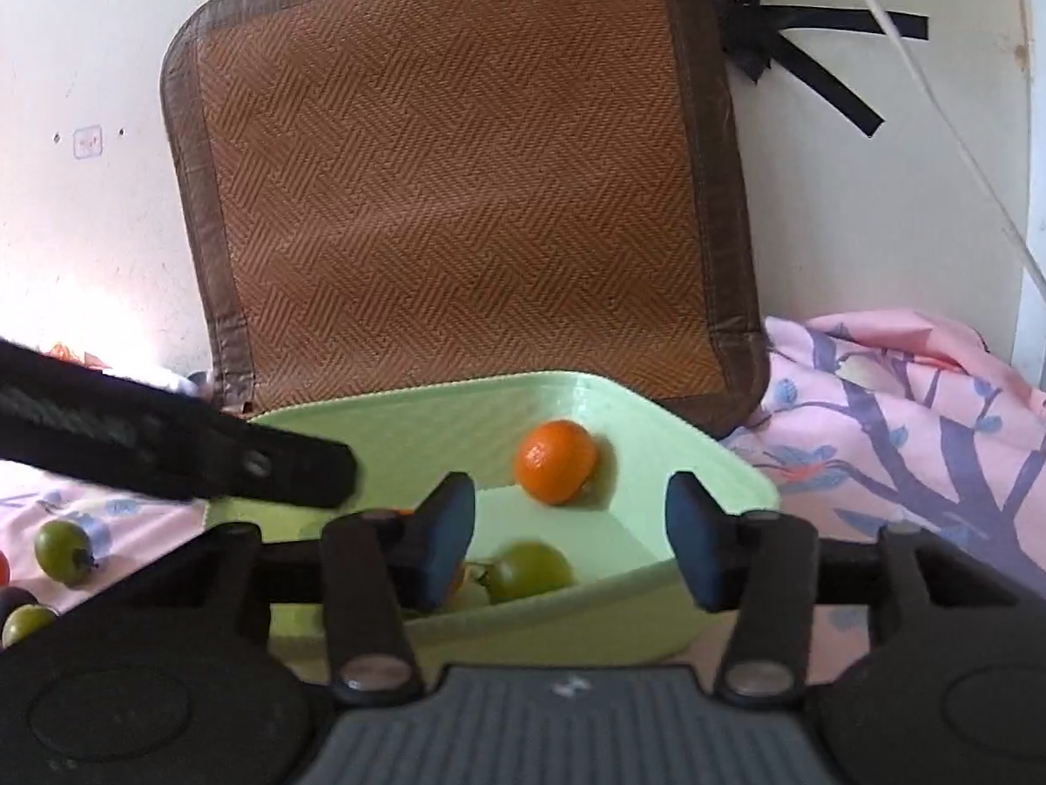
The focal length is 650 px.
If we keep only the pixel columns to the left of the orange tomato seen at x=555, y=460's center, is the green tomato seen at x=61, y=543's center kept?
Yes.
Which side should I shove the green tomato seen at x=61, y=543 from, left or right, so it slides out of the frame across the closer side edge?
Right.
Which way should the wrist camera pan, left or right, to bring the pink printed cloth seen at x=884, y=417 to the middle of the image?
Right.
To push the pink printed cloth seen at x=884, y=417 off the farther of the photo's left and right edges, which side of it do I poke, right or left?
Right.
